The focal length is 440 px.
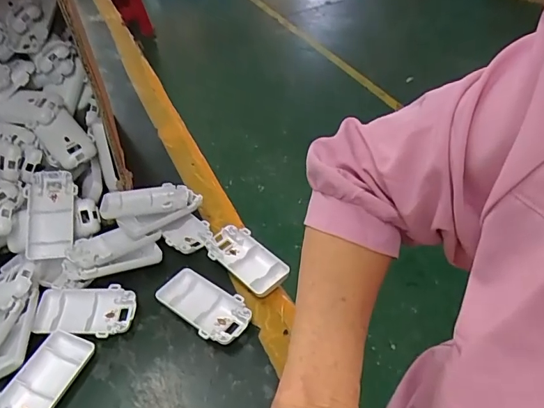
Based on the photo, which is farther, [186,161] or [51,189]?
[186,161]

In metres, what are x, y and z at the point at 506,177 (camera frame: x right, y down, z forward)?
(0.119, -0.014, 0.226)

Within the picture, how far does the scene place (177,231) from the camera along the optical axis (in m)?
0.502

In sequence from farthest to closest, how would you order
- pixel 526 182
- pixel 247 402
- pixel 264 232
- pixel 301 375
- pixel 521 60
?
pixel 264 232, pixel 247 402, pixel 301 375, pixel 521 60, pixel 526 182

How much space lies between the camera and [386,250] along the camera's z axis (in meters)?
0.346

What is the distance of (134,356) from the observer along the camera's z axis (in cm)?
40.3

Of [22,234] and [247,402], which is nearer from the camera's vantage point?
[247,402]

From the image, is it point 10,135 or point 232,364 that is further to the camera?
point 10,135

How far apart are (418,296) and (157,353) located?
3.085ft

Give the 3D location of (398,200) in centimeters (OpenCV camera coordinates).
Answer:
(9.1, -0.2, 32.0)

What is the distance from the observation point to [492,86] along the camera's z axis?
264 mm

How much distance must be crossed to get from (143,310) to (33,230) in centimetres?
14.4

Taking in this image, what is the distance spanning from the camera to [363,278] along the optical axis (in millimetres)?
336

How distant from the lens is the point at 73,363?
0.400 m

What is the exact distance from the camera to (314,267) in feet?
1.103

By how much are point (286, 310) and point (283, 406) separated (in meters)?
0.145

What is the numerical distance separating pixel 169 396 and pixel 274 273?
0.151m

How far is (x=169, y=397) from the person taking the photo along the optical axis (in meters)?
0.374

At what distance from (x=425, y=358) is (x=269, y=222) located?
103.9 centimetres

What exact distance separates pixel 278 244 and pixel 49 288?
105.1cm

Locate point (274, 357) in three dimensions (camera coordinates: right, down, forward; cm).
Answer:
(0.2, 13.6, 39.5)

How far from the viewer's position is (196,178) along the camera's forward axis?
58.7cm

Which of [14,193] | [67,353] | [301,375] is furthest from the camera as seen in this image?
[14,193]
